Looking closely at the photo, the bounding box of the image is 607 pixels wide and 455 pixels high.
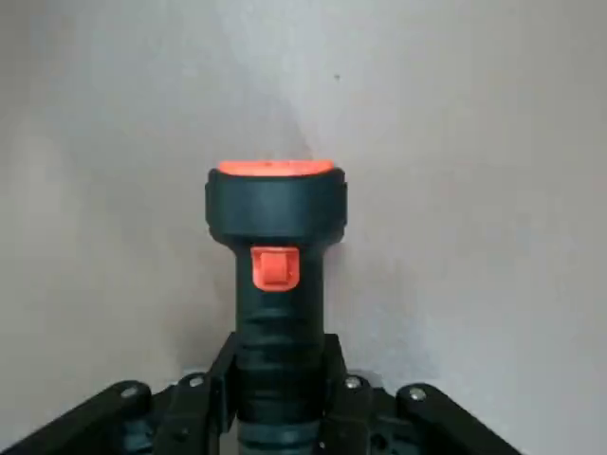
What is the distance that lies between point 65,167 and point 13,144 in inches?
1.18

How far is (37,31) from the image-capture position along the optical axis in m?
0.186

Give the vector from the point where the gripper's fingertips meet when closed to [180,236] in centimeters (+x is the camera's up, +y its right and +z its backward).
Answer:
(4.9, -5.8, -4.0)

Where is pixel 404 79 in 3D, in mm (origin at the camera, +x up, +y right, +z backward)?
(77, 50, -184)

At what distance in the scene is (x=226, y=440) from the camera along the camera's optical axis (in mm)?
185

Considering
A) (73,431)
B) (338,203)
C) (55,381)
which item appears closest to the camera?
(73,431)

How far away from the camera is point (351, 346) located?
20.0 cm

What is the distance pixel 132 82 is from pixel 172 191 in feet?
0.192

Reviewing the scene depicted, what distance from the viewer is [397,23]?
18.1 cm

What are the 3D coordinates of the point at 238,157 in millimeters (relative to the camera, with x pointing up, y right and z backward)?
(39, -34, -191)

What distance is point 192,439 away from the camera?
7.7 centimetres

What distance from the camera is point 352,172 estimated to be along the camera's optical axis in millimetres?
190

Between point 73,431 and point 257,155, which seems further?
point 257,155

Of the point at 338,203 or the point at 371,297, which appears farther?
the point at 371,297

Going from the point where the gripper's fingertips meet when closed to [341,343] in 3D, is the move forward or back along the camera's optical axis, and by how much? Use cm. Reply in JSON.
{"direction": "forward", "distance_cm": 4.4}

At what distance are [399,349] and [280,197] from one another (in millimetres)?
127

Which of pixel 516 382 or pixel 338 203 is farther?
pixel 516 382

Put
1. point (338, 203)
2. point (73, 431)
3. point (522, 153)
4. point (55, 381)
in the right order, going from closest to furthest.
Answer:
point (73, 431) → point (338, 203) → point (522, 153) → point (55, 381)

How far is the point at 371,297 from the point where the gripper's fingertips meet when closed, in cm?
6.2

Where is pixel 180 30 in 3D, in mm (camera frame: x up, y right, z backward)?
(102, -63, -184)

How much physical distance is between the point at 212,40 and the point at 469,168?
0.146 meters

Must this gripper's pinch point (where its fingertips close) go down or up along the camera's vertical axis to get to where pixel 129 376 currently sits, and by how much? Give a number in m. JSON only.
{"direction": "down", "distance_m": 0.031}

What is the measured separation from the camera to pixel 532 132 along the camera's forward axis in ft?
0.605

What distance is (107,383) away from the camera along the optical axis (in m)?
0.207

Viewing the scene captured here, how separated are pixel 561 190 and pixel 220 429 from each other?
0.632 ft

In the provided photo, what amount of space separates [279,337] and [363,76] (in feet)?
0.440

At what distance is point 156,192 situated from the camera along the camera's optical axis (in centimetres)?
19.4
